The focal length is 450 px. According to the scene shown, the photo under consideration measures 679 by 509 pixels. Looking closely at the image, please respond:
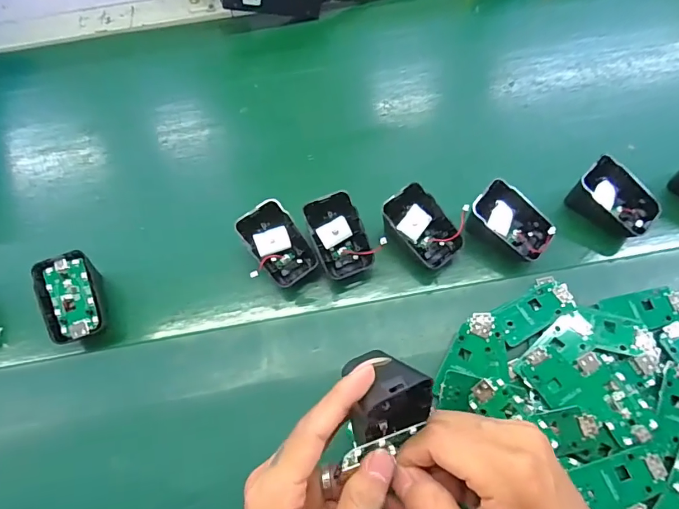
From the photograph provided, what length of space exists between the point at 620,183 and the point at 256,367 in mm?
345

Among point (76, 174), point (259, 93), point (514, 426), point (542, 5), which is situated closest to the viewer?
point (514, 426)

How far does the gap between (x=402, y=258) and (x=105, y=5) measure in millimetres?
519

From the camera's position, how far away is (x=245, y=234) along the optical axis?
0.373 m

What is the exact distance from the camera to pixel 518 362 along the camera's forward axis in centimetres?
33.0

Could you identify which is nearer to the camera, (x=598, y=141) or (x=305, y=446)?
(x=305, y=446)

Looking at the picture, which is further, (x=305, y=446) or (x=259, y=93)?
(x=259, y=93)

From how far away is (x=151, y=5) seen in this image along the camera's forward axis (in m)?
0.569

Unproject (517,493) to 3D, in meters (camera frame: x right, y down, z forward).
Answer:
(0.079, 0.107, 0.197)

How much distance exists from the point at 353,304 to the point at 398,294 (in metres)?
0.039

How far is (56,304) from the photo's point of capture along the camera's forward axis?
35.9 cm

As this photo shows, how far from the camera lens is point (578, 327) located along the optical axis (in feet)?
1.095

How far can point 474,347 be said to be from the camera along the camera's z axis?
334 millimetres

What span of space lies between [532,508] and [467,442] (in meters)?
0.037

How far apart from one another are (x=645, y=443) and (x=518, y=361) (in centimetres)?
9.3

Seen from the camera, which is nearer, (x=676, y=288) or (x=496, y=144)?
(x=676, y=288)

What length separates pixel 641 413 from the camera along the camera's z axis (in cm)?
30.6

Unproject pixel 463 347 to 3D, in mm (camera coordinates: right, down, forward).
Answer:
(93, 70, 335)

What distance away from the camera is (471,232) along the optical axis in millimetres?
404

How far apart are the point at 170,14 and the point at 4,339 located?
42.0 centimetres

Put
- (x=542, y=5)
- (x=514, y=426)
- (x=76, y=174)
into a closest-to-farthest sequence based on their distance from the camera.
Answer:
(x=514, y=426) < (x=76, y=174) < (x=542, y=5)

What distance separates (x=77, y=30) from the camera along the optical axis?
21.87 inches

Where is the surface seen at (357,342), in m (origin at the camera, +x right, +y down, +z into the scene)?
(0.014, 0.069, 0.347)
